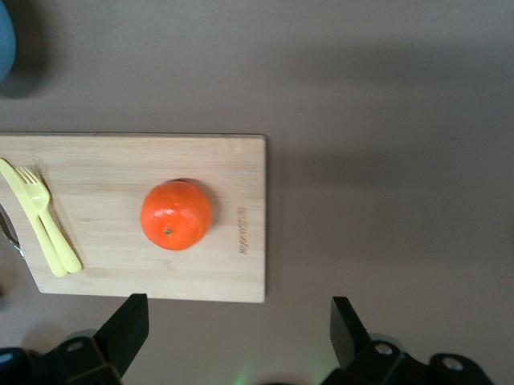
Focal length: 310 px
If the orange at column 175, row 216 were slid straight up to the top edge of the photo, would it still be in the left half?
Answer:
yes
Suppose a camera move to centre the cutting board at column 99, row 176 is too small. Which side of centre will the cutting board at column 99, row 176 still be on, left or right?
Answer:
left
